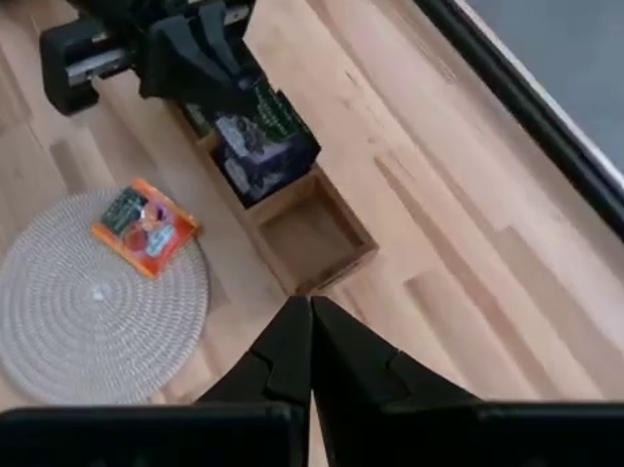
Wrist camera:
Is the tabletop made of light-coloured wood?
Yes, the tabletop is light-coloured wood.
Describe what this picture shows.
A robot arm's black gripper reaches over a wooden box holding dark packets on a light wood table, with an orange packet on a round woven mat nearby and more black gripper parts at the bottom edge.
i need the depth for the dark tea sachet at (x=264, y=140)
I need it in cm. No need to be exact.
Roughly 34 cm.
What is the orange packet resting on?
A round woven placemat
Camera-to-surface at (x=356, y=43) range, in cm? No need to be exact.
Looks like 46 cm.
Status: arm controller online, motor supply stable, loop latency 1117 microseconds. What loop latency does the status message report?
1117 microseconds
